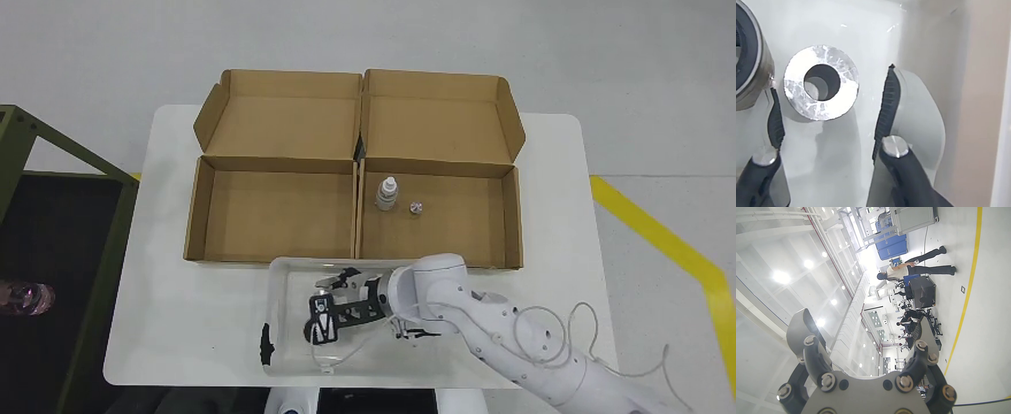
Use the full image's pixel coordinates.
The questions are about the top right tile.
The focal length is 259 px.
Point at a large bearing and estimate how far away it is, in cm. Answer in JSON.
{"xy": [749, 73], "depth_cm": 10.6}
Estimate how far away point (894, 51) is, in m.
0.194
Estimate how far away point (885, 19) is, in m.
0.194
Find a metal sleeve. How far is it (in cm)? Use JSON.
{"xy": [843, 98], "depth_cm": 13.2}
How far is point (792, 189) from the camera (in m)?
0.174
